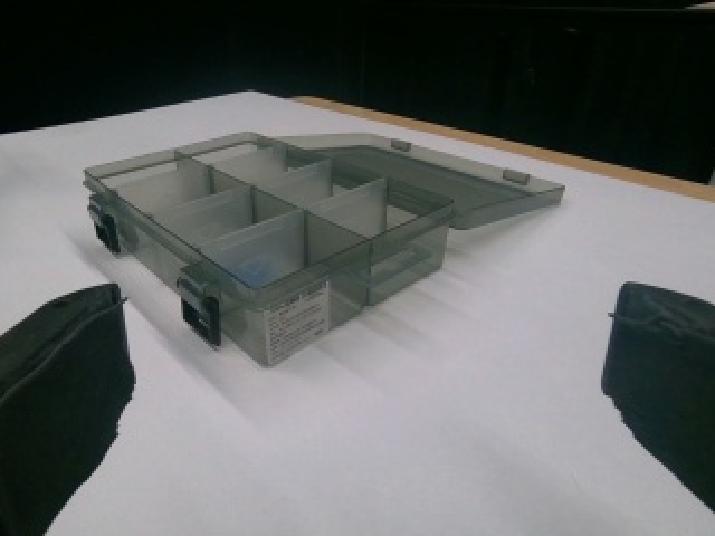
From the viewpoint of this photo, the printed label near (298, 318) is twenty-one centimetres away.
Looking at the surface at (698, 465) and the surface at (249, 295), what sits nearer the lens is the surface at (698, 465).
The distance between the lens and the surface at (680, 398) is seven centimetres.
